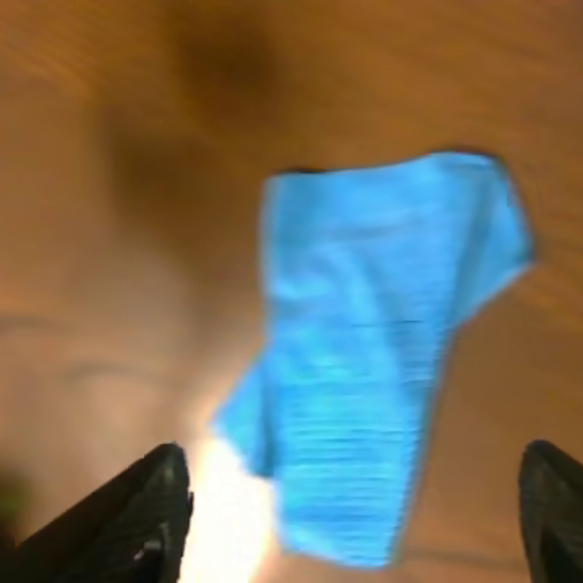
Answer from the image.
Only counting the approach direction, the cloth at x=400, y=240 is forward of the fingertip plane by 316 millimetres.
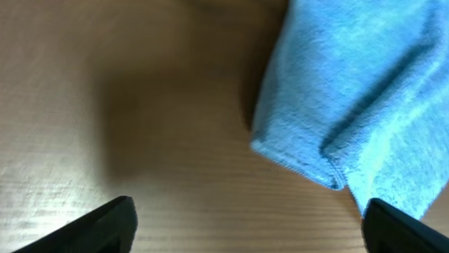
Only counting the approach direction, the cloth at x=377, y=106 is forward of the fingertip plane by 115 millimetres.
